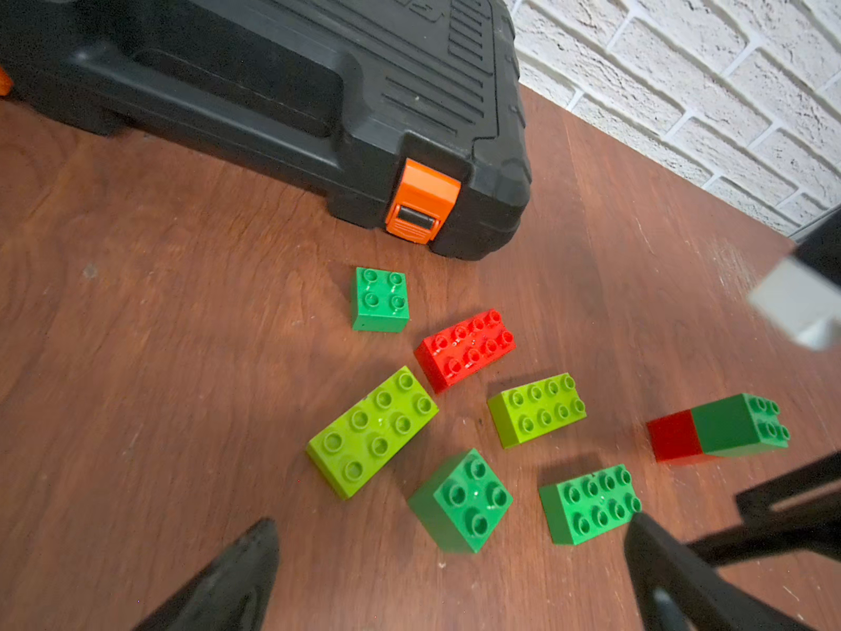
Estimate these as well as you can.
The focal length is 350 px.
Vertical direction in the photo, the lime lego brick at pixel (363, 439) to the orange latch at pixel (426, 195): up.
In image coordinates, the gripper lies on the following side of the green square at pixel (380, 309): right.
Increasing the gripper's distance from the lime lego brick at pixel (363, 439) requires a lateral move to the right.
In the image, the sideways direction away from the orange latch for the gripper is right.
